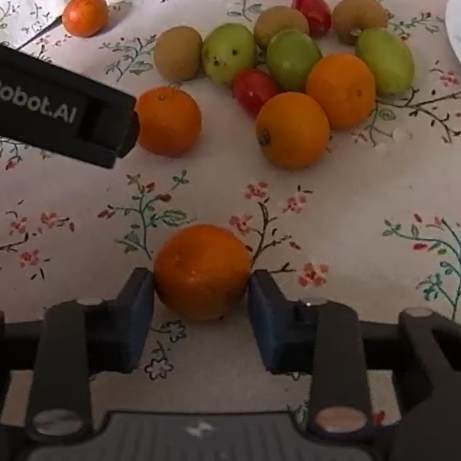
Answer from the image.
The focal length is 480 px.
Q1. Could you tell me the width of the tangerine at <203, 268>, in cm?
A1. 2.7 centimetres

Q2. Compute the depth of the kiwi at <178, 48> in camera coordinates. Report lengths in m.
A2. 0.240 metres

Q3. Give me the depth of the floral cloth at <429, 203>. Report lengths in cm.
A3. 17.6 centimetres

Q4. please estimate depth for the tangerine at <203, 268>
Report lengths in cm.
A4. 13.3 centimetres

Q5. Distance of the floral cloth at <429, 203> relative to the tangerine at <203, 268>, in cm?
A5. 10.1 centimetres

